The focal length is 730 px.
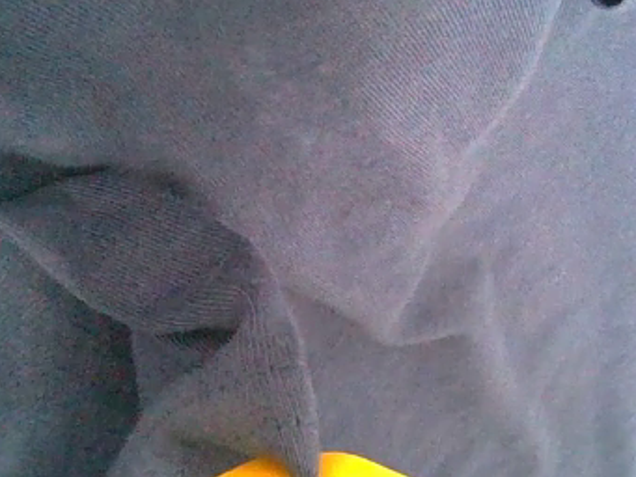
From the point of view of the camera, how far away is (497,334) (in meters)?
0.243

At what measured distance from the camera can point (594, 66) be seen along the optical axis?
20.9cm

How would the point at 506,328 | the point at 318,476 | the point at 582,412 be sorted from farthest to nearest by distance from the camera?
1. the point at 582,412
2. the point at 506,328
3. the point at 318,476

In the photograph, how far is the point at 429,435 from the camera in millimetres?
246

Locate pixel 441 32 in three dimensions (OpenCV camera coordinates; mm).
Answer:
(20, -34, 121)

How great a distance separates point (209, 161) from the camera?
0.127 metres

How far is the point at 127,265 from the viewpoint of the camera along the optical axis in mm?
124

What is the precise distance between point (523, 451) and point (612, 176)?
119 mm

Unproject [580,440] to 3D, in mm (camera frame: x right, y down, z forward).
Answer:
(116, 89, 326)

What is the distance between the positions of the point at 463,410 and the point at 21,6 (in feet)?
0.646

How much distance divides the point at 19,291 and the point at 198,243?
32 millimetres

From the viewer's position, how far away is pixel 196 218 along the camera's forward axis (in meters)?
0.128

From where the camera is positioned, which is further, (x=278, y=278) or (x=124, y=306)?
(x=278, y=278)

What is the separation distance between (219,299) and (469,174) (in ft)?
0.279

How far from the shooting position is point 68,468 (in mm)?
153

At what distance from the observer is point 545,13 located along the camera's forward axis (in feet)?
0.433

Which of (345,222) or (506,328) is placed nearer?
(345,222)

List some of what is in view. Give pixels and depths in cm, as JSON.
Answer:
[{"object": "inside-out t-shirt", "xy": [334, 105], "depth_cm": 12.5}]
